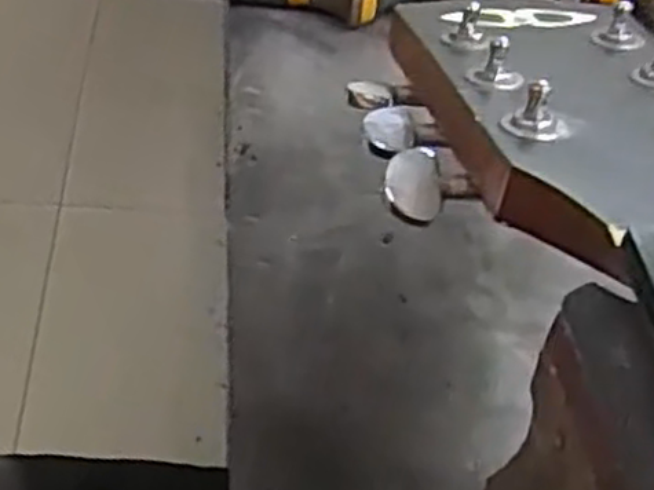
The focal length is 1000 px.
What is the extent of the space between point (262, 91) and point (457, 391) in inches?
6.21

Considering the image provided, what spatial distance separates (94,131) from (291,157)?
62.12 inches

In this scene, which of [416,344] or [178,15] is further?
[178,15]

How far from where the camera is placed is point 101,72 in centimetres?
185.3

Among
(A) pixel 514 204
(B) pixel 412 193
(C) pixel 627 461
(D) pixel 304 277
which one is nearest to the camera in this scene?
(C) pixel 627 461

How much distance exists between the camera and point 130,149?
1837 mm

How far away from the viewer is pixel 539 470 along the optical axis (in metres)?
0.227

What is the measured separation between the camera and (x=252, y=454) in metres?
0.290

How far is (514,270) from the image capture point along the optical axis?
1.152 ft

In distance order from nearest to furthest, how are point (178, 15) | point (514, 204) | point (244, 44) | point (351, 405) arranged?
point (514, 204) < point (351, 405) < point (244, 44) < point (178, 15)

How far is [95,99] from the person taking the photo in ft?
6.131

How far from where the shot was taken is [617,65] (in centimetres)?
29.8

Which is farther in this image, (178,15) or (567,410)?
(178,15)

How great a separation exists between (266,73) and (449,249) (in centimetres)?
11.7

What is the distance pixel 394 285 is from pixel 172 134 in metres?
1.469

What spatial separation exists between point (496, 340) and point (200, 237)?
110.8cm

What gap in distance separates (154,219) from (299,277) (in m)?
1.118

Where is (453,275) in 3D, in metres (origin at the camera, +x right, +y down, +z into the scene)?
(0.042, 0.010, 0.347)

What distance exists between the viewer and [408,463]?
29.3cm

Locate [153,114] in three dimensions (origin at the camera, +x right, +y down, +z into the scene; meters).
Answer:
(-0.315, -0.236, 1.788)

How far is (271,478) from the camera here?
28.5 cm

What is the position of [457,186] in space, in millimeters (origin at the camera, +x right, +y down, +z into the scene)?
(33, -15, 266)

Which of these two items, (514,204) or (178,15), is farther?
(178,15)
